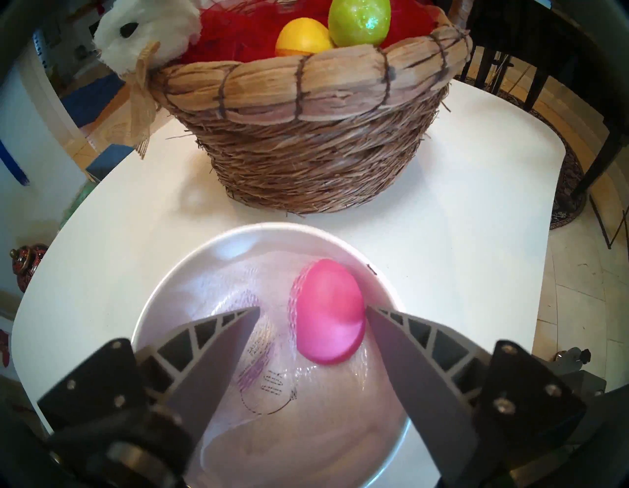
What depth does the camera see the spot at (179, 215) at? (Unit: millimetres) 214 mm.
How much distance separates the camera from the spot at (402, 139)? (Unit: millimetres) 149 mm from the camera.
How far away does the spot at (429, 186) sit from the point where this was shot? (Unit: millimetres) The spot at (429, 186) sits about 215 mm away.
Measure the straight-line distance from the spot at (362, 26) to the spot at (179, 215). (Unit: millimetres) approx 204 mm
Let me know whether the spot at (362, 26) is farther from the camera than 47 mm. Yep
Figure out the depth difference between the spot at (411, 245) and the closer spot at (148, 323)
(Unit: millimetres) Depth difference is 71 mm.
